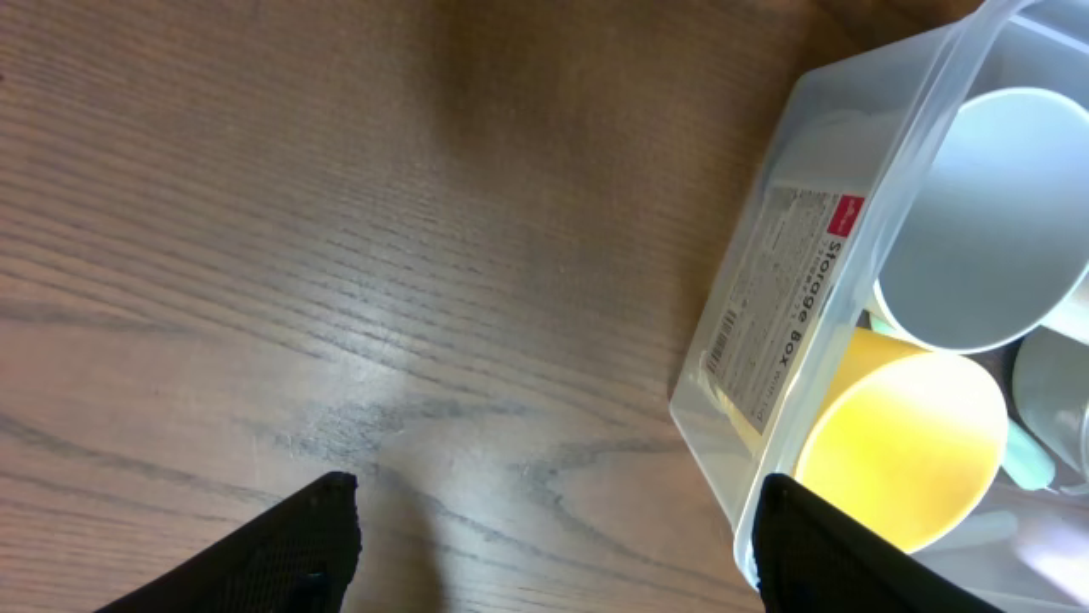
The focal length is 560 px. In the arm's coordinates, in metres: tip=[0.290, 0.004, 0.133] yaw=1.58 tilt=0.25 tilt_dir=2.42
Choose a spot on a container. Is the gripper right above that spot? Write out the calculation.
Container: pixel (819, 227)
Going straight down, the gripper lands at: (490, 294)
Error right in the picture: about 0.100 m
Error up in the picture: about 0.037 m
Picture right, in the arm's axes = (cos(yaw), sin(yaw)) = (cos(1.58), sin(1.58)) = (-0.009, 1.000)
Picture up, in the arm's axes = (-sin(yaw), cos(yaw)) = (-1.000, -0.009)
Move = error right * picture right + error up * picture up = 0.100 * (-0.009, 1.000) + 0.037 * (-1.000, -0.009) = (-0.038, 0.100) m
Target = tip + move = (0.290, 0.004) + (-0.038, 0.100) = (0.252, 0.104) m
Distance to move = sqrt((-0.038)^2 + 0.100^2) = 0.107 m
Lined up (within 0.02 m)? 0.107 >= 0.02, so no
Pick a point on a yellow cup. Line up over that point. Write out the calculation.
Yellow cup: pixel (906, 443)
Going straight down, the gripper lands at: (490, 294)
Error right in the picture: about 0.147 m
Error up in the picture: about -0.042 m
Picture right, in the arm's axes = (cos(yaw), sin(yaw)) = (cos(1.58), sin(1.58)) = (-0.009, 1.000)
Picture up, in the arm's axes = (-sin(yaw), cos(yaw)) = (-1.000, -0.009)
Move = error right * picture right + error up * picture up = 0.147 * (-0.009, 1.000) + (-0.042) * (-1.000, -0.009) = (0.041, 0.147) m
Target = tip + move = (0.290, 0.004) + (0.041, 0.147) = (0.331, 0.151) m
Distance to move = sqrt(0.041^2 + 0.147^2) = 0.153 m
Lined up to begin with (within 0.02 m)? 0.153 >= 0.02, so no
